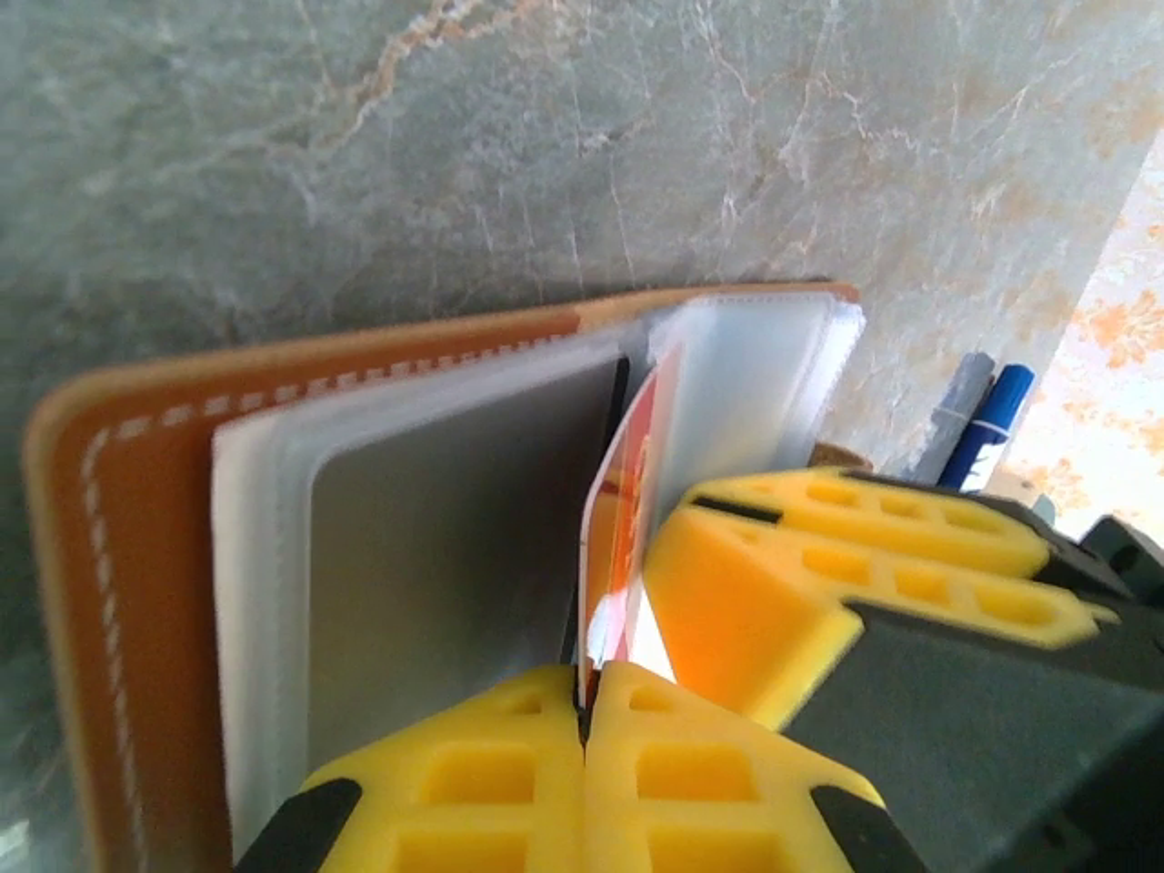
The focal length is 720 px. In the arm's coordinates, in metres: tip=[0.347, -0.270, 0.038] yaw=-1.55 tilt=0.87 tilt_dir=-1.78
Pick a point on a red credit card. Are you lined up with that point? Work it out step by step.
Red credit card: pixel (621, 501)
Spot straight below the gripper: (494, 635)
Gap right in the image ~ 0.018 m
Gap up in the image ~ 0.018 m
Image right, in the arm's axes = (cos(yaw), sin(yaw)) = (cos(-1.55), sin(-1.55)) = (0.021, -1.000)
Image up, in the arm's axes = (-sin(yaw), cos(yaw)) = (1.000, 0.021)
Move = gap right * image right + gap up * image up = 0.018 * (0.021, -1.000) + 0.018 * (1.000, 0.021) = (0.018, -0.018) m
New position = tip + move = (0.347, -0.270) + (0.018, -0.018) = (0.365, -0.288) m
Length of the move = sqrt(0.018**2 + (-0.018)**2) = 0.025 m
Lined up (within 0.02 m)? 0.025 >= 0.02, so no
